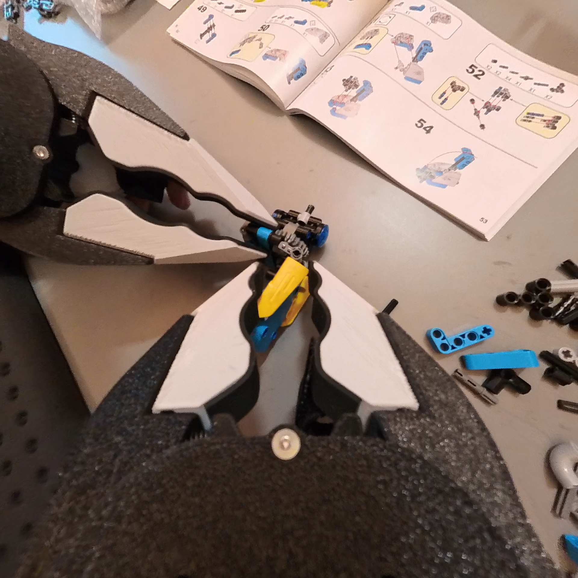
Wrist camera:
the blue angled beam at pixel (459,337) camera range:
14.0 centimetres
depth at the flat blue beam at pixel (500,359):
13.1 centimetres
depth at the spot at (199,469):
4.8 centimetres
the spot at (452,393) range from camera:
6.5 centimetres
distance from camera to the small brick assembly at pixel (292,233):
14.8 centimetres
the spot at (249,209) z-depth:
13.9 centimetres
